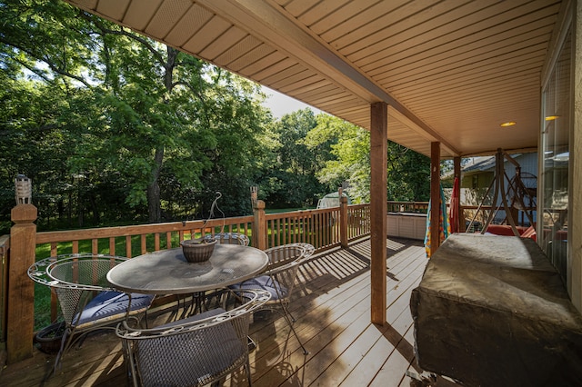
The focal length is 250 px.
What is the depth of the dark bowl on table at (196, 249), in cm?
215.4
